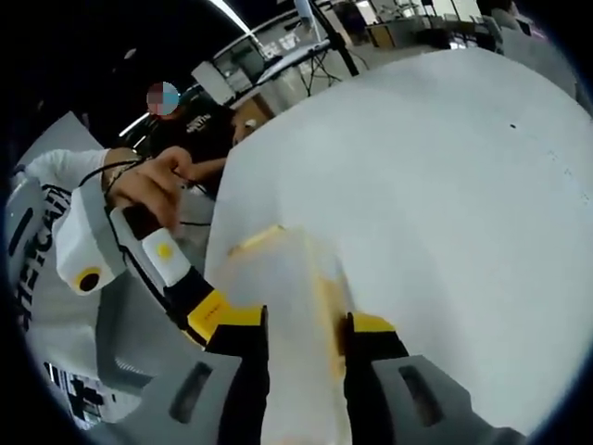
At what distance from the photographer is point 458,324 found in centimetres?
10.9

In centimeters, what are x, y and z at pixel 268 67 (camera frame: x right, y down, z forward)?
(-15.8, -69.2, 64.0)

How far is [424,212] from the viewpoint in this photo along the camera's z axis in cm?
17.6

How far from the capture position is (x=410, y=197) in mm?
194

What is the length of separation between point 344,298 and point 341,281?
0.02m

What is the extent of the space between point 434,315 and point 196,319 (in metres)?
0.18

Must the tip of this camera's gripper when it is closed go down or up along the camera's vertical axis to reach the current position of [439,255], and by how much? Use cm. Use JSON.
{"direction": "up", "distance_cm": 2.8}

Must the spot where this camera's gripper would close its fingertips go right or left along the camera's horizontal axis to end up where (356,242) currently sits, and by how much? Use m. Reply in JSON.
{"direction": "right", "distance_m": 0.044}

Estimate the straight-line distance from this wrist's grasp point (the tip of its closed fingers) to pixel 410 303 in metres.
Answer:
0.08

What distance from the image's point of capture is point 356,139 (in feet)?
0.97

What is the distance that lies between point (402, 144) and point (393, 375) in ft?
0.92

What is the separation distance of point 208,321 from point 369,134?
324mm

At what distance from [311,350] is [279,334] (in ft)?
0.14

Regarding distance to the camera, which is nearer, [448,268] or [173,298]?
[173,298]

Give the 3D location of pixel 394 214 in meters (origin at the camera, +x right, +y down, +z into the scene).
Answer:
(0.096, -0.012, 0.195)

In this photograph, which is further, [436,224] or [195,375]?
[436,224]

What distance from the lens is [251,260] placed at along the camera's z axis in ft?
0.86

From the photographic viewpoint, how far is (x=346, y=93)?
0.43m

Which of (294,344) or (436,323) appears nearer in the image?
(436,323)

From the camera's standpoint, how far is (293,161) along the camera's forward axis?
35.1 centimetres

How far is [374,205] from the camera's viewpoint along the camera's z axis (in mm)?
214

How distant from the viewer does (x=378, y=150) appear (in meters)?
0.26

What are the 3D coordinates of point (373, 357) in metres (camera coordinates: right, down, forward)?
(0.027, 0.052, 0.061)

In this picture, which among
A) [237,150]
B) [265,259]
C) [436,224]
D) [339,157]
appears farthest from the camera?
[237,150]

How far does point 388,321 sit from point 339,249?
92 millimetres

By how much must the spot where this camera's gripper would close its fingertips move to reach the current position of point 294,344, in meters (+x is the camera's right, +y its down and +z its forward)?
(-0.021, 0.062, 0.041)

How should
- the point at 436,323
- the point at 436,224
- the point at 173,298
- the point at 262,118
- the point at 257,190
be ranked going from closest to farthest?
the point at 173,298 < the point at 436,323 < the point at 436,224 < the point at 257,190 < the point at 262,118
